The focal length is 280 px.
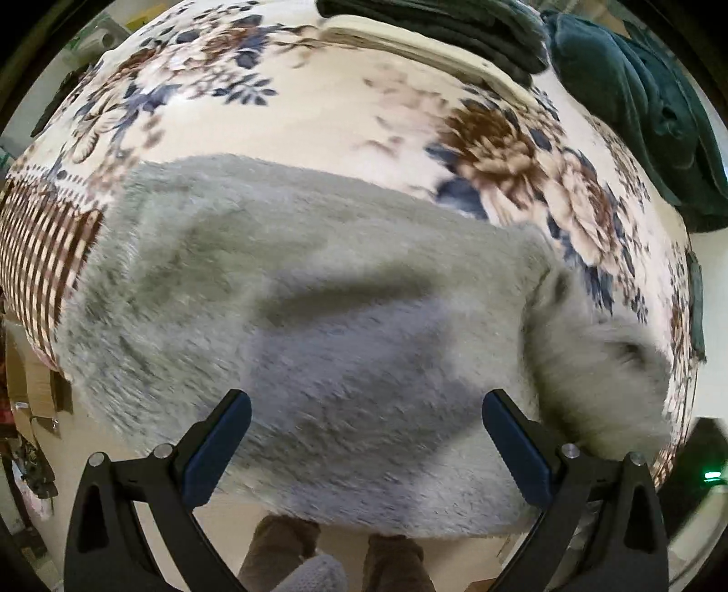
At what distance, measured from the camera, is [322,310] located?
6.46 inches

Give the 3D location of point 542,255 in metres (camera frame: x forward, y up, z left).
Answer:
(0.200, 0.045, -0.148)

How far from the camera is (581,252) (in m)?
0.248

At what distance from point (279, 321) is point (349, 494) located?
0.118m

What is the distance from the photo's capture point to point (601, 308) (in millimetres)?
244

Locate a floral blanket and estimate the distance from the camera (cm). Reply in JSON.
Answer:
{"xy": [318, 114], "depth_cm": 20.9}

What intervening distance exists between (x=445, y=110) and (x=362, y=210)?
180mm

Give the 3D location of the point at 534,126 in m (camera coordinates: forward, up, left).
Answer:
(0.272, 0.249, -0.230)

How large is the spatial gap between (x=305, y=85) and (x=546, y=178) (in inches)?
11.36

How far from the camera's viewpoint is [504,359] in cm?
18.6

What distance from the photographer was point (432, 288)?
0.599 feet

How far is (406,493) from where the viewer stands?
15.6 centimetres

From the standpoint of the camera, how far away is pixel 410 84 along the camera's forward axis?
0.236m

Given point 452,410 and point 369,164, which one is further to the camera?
point 369,164

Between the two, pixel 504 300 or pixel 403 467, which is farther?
pixel 504 300

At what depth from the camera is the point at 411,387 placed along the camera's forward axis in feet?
0.549

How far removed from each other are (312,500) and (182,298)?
0.145 m

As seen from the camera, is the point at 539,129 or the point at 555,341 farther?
the point at 539,129
